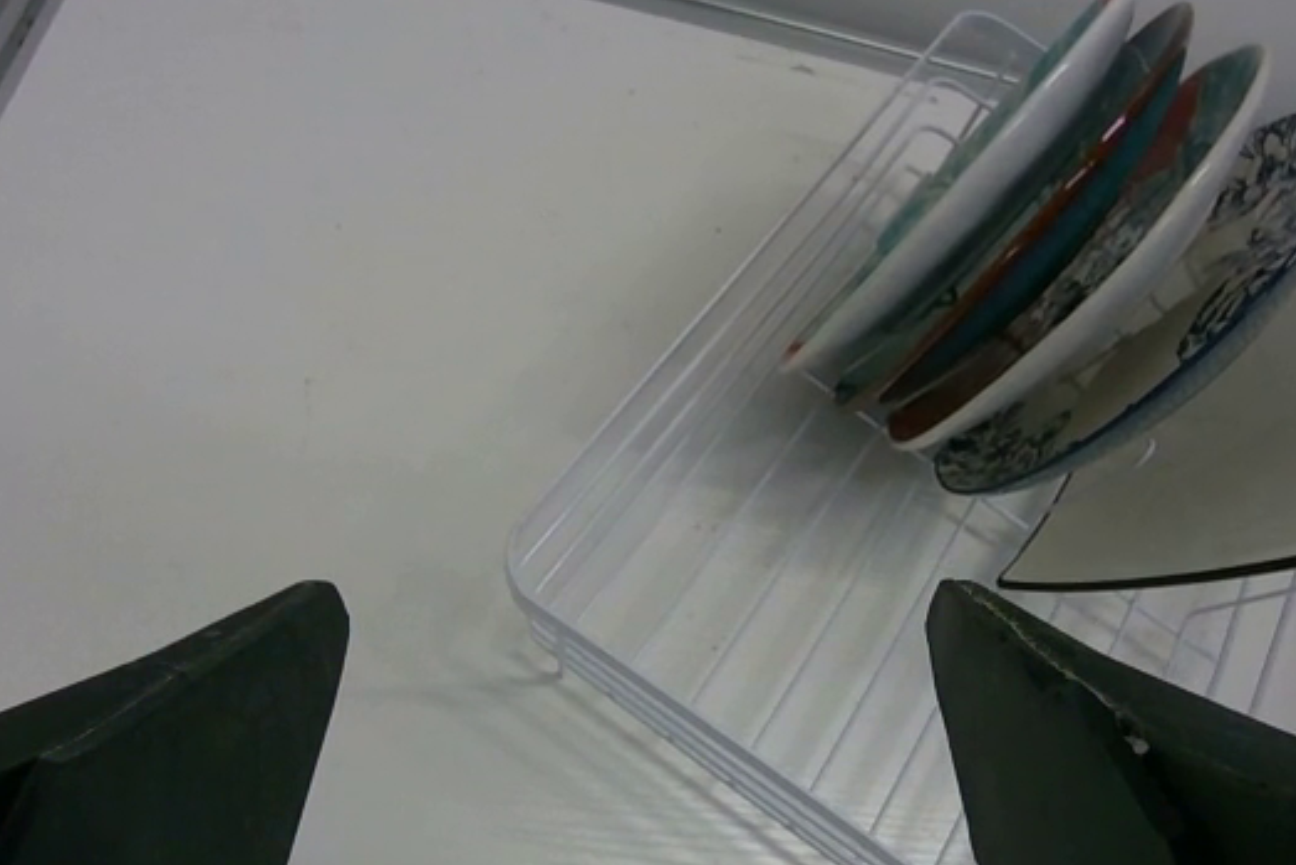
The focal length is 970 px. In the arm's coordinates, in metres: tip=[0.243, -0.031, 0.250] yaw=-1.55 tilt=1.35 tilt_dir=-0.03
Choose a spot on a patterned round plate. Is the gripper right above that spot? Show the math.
Patterned round plate: at (1160, 211)
Where the gripper would land: (519, 826)
Error right in the picture ≈ 0.190 m
Error up in the picture ≈ 0.175 m
Picture right, in the arm's axes = (cos(yaw), sin(yaw)) = (cos(-1.55), sin(-1.55)) = (0.021, -1.000)
Picture up, in the arm's axes = (-sin(yaw), cos(yaw)) = (1.000, 0.021)
Move = error right × picture right + error up × picture up = 0.190 × (0.021, -1.000) + 0.175 × (1.000, 0.021) = (0.179, -0.186) m
Target = tip + move = (0.243, -0.031) + (0.179, -0.186) = (0.422, -0.217) m
Length of the move = √(0.179² + (-0.186)²) = 0.258 m
Lined up (within 0.02 m)? 0.258 ≥ 0.02, so no
